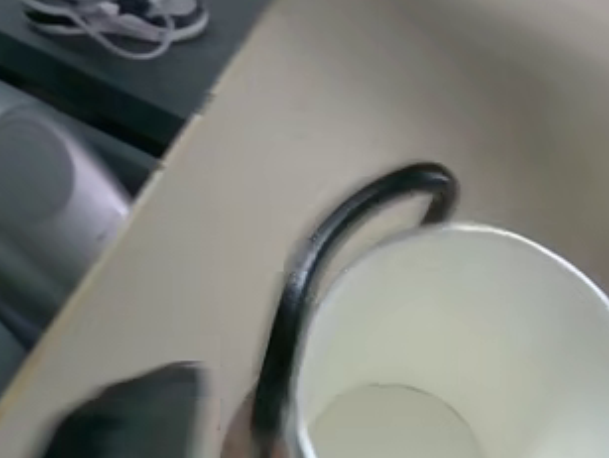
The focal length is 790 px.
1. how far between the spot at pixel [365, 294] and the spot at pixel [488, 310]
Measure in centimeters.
3.5
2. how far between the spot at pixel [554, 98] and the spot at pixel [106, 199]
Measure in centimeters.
26.3
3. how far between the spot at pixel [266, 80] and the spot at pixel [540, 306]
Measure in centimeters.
16.5
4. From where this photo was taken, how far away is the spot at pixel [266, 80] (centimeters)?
31.1
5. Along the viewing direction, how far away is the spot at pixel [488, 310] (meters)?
0.192
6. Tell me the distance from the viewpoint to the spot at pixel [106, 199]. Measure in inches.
18.4
